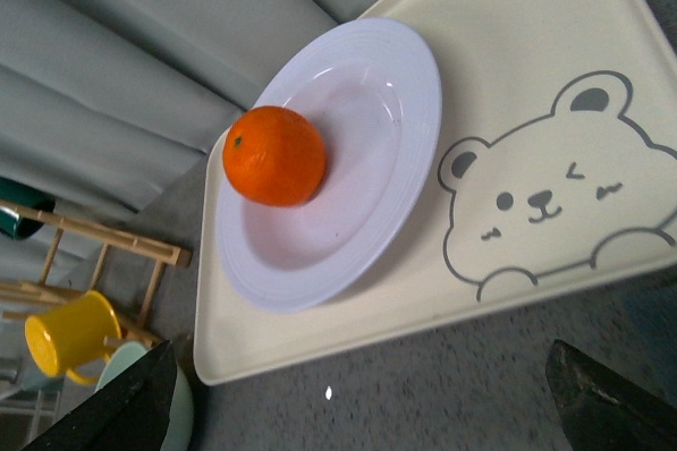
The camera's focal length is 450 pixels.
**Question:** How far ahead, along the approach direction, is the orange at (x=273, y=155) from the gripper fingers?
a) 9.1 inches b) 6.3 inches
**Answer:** a

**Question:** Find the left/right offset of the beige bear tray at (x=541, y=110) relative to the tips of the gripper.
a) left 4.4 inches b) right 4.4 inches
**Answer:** b

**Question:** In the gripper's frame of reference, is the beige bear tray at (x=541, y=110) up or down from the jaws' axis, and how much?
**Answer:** up 0.6 inches

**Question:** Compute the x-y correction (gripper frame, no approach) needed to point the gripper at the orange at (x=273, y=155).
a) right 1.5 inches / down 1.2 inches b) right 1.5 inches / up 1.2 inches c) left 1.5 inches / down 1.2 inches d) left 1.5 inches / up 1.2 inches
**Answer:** c

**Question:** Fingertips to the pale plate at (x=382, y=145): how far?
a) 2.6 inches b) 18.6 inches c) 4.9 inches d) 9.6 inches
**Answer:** d

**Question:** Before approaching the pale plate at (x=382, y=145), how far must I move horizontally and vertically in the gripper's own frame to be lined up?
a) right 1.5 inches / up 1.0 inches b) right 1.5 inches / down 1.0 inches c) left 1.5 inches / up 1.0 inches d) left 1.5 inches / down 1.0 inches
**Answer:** b

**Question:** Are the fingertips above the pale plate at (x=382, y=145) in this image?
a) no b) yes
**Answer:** a

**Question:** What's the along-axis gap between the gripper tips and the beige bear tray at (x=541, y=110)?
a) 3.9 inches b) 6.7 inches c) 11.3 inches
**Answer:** b

